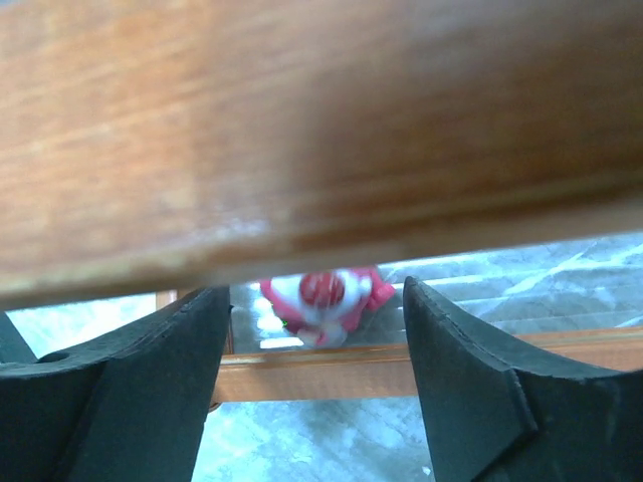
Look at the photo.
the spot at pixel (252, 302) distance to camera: 7.5 in.
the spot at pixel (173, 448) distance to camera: 3.8 in.
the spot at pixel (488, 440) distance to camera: 2.8 in.
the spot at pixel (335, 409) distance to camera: 6.9 in.
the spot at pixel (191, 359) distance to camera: 4.3 in.
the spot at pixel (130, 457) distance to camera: 3.1 in.
